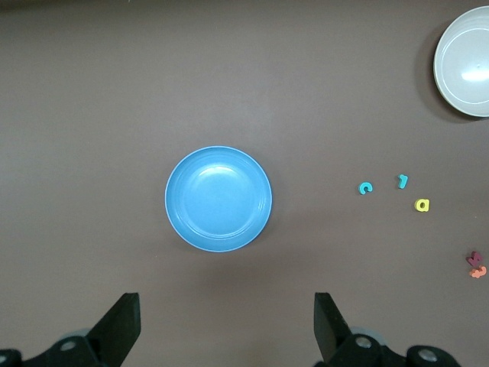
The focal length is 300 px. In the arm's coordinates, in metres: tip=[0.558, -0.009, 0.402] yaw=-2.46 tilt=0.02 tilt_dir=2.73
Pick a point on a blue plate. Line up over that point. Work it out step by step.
Blue plate: at (218, 194)
Where the gripper would land: (239, 197)
Gap right in the image ≈ -0.041 m
Gap up in the image ≈ 0.006 m
Image right, in the arm's axes = (cos(yaw), sin(yaw)) = (cos(-2.46), sin(-2.46)) = (-0.777, -0.630)
Image up, in the arm's axes = (-sin(yaw), cos(yaw)) = (0.630, -0.777)
Move = gap right × image right + gap up × image up = -0.041 × (-0.777, -0.630) + 0.006 × (0.630, -0.777) = (0.036, 0.021) m
Goal = tip + move = (0.558, -0.009) + (0.036, 0.021) = (0.594, 0.012) m
Length of the move = √(0.036² + 0.021²) = 0.042 m
Lined up to begin with (within 0.02 m)? 0.042 ≥ 0.02, so no
